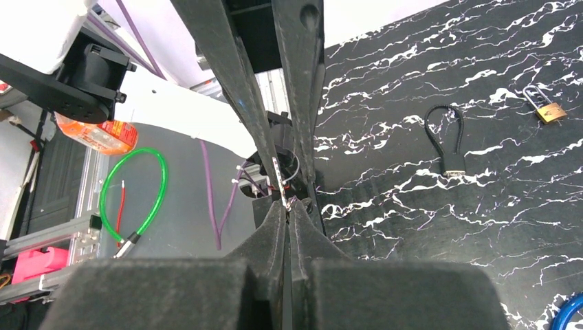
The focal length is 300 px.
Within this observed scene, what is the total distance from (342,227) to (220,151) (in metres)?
0.316

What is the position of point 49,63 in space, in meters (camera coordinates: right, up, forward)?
(-0.240, 0.104, 0.292)

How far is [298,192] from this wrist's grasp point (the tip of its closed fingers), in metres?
0.413

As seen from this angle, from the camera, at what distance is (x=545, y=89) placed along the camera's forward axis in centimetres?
49.1

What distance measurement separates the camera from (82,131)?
636 mm

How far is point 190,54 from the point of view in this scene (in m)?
0.694

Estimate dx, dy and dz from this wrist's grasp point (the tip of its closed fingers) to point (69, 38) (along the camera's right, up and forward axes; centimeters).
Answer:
(-20.1, 13.8, 12.0)

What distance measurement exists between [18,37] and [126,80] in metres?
0.109

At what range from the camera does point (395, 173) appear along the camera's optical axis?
0.514 m

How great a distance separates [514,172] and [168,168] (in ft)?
2.190

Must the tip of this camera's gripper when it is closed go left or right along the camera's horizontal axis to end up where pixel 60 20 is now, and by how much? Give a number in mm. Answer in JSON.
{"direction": "left", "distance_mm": 195}

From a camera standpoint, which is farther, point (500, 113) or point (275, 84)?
point (275, 84)

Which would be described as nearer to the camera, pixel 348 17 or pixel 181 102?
pixel 181 102

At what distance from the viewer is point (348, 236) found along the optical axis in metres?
0.497

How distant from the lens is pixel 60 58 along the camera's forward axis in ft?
0.949

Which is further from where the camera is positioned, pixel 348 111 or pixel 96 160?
pixel 96 160

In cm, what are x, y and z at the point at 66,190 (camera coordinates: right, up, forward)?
(-145.1, -14.6, 189.6)

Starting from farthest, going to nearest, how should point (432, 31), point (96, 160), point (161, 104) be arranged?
point (96, 160), point (432, 31), point (161, 104)

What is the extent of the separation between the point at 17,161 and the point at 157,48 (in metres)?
2.098

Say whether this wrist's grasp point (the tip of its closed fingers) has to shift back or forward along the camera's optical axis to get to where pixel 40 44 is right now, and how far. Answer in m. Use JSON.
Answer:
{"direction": "forward", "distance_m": 0.124}

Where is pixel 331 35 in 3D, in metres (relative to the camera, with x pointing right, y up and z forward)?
(0.091, 0.302, 0.677)

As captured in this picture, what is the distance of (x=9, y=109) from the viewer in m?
2.024

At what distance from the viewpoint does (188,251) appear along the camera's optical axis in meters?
0.582

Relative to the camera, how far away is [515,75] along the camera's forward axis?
51.6cm

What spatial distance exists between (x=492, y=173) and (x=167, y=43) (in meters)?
0.690

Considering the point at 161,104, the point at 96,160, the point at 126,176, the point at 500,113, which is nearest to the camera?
the point at 161,104

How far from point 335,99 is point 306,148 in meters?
0.492
